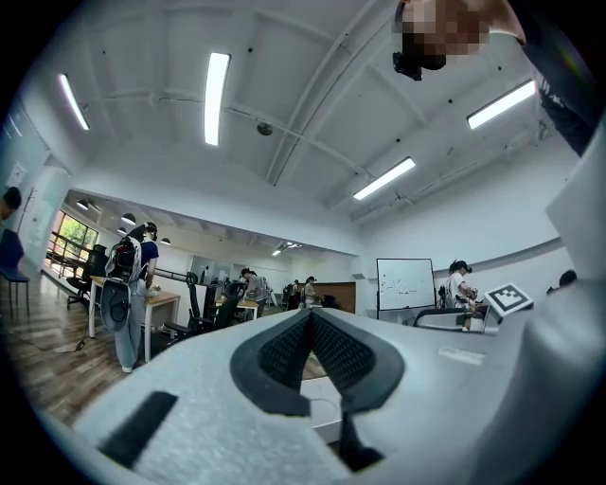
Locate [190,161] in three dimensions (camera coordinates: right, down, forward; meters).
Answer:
(-2.398, -1.668, 2.285)

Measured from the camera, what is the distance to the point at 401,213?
2.942 m

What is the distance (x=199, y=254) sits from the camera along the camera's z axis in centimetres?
439.2

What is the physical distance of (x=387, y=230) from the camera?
3.223m

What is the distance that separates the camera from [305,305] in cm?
385.7

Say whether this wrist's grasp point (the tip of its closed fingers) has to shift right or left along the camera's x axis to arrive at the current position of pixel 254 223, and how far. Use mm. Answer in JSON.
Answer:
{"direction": "left", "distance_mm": 1004}

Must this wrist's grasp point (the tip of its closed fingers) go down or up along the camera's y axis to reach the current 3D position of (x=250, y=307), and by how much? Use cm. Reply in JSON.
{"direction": "down", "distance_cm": 109.3}

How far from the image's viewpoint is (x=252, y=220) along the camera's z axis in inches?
105.46

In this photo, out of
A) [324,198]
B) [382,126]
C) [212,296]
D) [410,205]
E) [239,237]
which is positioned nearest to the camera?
[382,126]

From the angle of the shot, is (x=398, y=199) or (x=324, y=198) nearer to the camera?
(x=398, y=199)

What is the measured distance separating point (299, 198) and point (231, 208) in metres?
1.558

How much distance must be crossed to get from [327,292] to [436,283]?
344.2 centimetres

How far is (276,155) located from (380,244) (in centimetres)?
308.5

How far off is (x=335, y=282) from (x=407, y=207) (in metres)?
3.107

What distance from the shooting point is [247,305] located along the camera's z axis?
2318 millimetres

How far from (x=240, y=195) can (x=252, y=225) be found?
68.8 centimetres

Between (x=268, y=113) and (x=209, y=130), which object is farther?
(x=268, y=113)

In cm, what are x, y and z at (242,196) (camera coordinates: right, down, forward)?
(-126.6, -90.3, 269.0)

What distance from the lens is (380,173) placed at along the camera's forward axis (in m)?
2.512

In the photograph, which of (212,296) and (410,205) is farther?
(410,205)

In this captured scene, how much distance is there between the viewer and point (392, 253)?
3.003 meters

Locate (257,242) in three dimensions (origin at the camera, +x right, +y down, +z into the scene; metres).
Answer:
(-1.820, 0.073, 5.221)

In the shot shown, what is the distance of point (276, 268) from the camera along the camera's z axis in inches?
208.03

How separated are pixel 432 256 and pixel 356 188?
2099 millimetres

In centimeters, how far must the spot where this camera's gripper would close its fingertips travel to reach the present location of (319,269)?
554.4

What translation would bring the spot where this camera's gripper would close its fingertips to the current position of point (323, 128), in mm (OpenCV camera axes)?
(271, -1810, 1767)

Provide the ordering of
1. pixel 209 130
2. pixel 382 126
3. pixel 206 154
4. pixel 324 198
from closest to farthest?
pixel 209 130 < pixel 382 126 < pixel 206 154 < pixel 324 198
